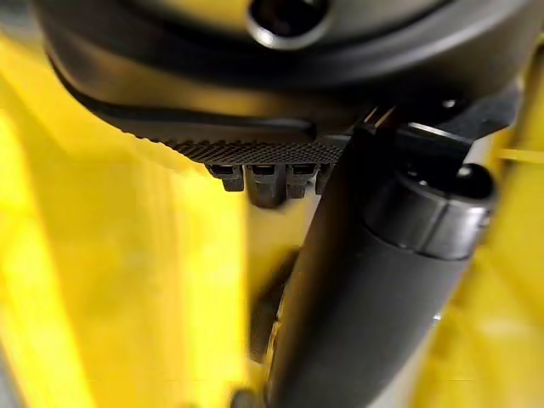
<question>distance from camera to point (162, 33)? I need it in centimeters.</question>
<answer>Roughly 4.5 cm from the viewpoint.</answer>
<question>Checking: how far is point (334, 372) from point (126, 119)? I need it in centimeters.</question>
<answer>Close to 8.9 cm.</answer>
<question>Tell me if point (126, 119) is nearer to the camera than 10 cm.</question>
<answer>yes</answer>
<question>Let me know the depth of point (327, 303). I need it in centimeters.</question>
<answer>About 6.7 cm from the camera.</answer>
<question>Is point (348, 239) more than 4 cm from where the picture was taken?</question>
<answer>yes</answer>
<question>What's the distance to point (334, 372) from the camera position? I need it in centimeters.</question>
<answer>Point (334, 372) sits about 7.7 cm away.</answer>
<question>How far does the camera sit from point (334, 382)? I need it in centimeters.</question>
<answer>It's 8.0 cm away.</answer>
